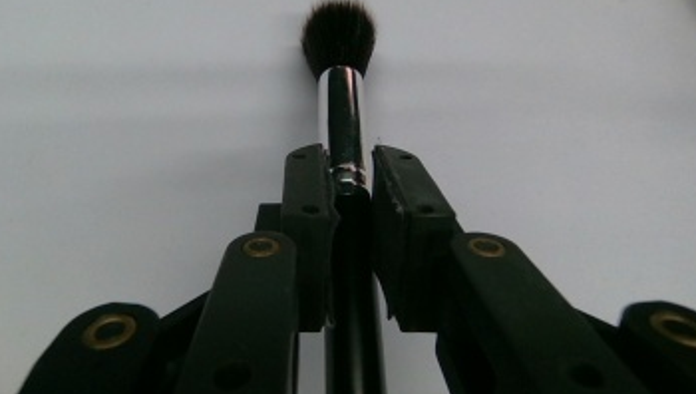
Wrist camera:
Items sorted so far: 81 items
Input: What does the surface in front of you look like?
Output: It is a plain, pale grey or white surface.
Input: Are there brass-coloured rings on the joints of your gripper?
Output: Yes, there are brass-coloured rings on the gripper's joints.
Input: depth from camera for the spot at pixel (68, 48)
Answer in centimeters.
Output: Estimated at 13.1 centimeters.
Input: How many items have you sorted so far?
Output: You have sorted 81 items so far.
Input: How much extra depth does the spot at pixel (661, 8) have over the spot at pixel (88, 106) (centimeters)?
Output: Roughly 5.9 centimeters.
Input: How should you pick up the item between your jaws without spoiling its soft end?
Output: Grip the handle, not the bristles.
